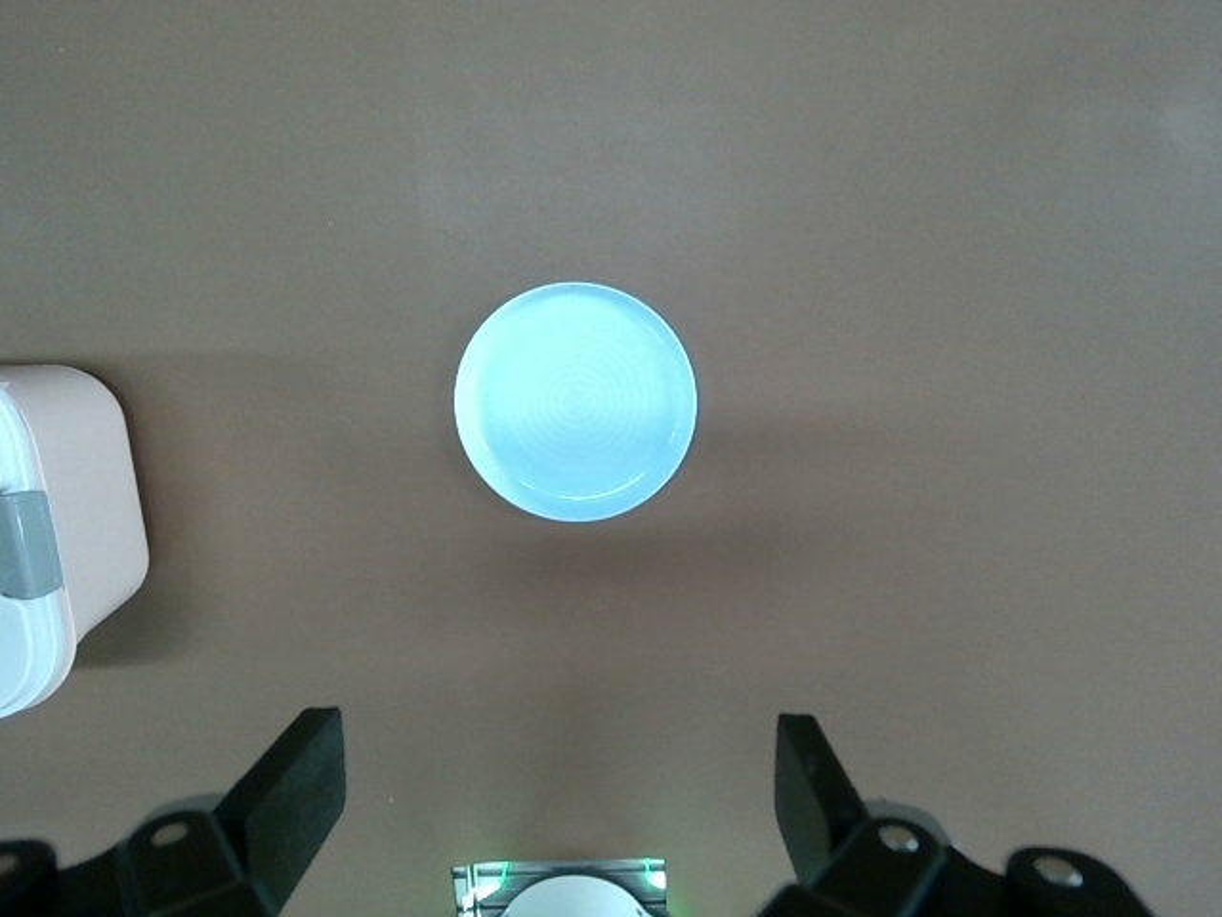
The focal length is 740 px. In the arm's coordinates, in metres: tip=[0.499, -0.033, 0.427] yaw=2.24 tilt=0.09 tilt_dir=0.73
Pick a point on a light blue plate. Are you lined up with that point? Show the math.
Light blue plate: at (575, 390)
Where the gripper would land: (593, 426)
Error right in the image ~ -0.013 m
Error up in the image ~ 0.028 m
Image right, in the arm's axes = (cos(yaw), sin(yaw)) = (cos(2.24), sin(2.24)) = (-0.620, 0.784)
Image up, in the arm's axes = (-sin(yaw), cos(yaw)) = (-0.784, -0.620)
Move = error right * image right + error up * image up = -0.013 * (-0.620, 0.784) + 0.028 * (-0.784, -0.620) = (-0.014, -0.028) m
Goal = tip + move = (0.499, -0.033) + (-0.014, -0.028) = (0.485, -0.061) m
Length of the move = sqrt((-0.014)**2 + (-0.028)**2) = 0.031 m
Lined up (within 0.02 m)? 0.031 >= 0.02, so no
